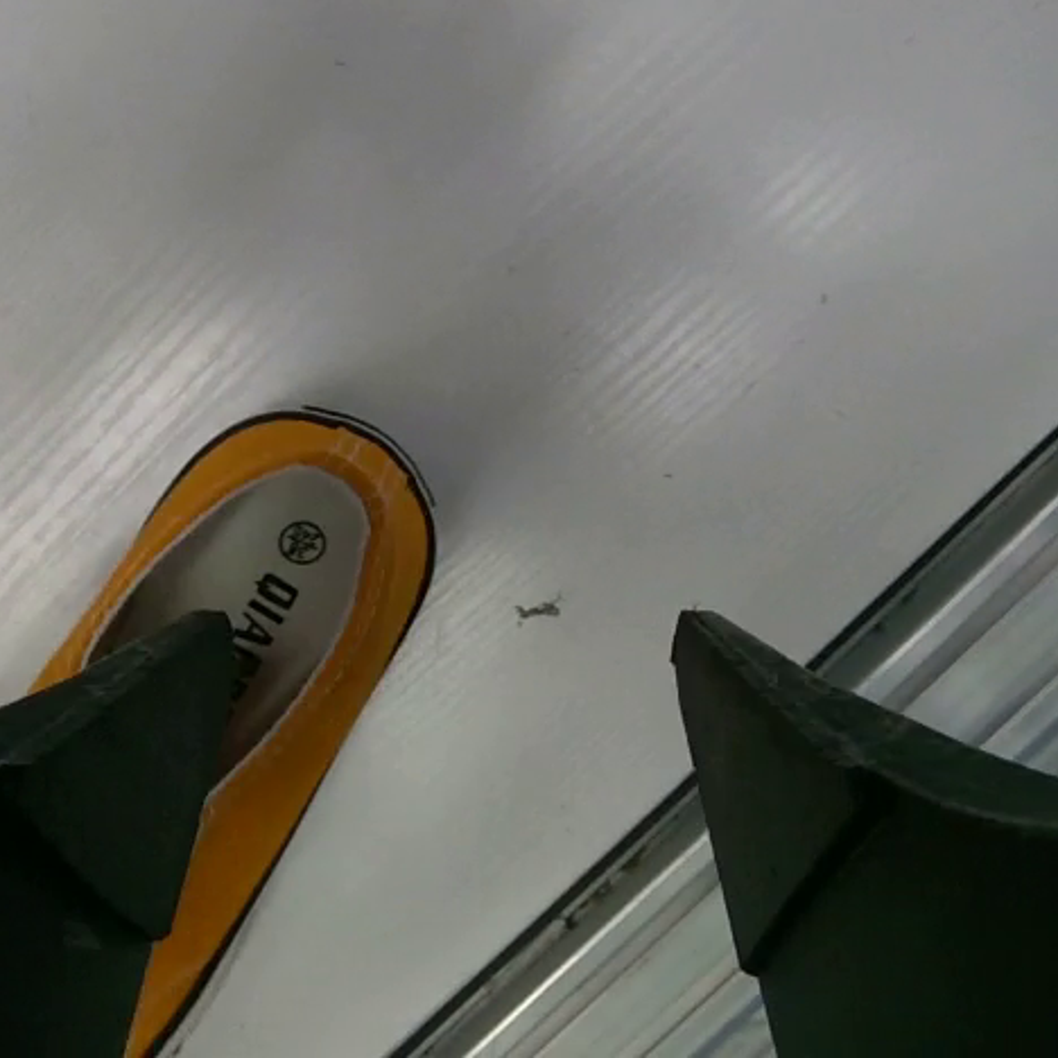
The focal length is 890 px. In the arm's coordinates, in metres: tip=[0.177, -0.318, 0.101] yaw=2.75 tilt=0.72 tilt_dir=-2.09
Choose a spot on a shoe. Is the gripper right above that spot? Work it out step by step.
Shoe: at (295, 525)
Where the gripper would land: (426, 532)
Offset right in the picture ≈ -0.030 m
Offset up in the picture ≈ 0.009 m
Picture right, in the arm's axes = (cos(yaw), sin(yaw)) = (cos(2.75), sin(2.75)) = (-0.924, 0.382)
Picture up, in the arm's axes = (-sin(yaw), cos(yaw)) = (-0.382, -0.924)
Move = offset right × picture right + offset up × picture up = -0.030 × (-0.924, 0.382) + 0.009 × (-0.382, -0.924) = (0.024, -0.020) m
Goal = tip + move = (0.177, -0.318) + (0.024, -0.020) = (0.201, -0.338) m
Length of the move = √(0.024² + (-0.020)²) = 0.031 m
Lined up (within 0.02 m)? 0.031 ≥ 0.02, so no
